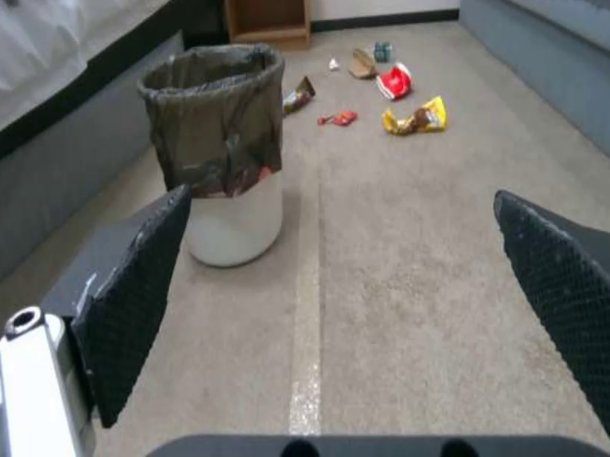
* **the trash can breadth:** 200 mm
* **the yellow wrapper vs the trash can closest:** the trash can
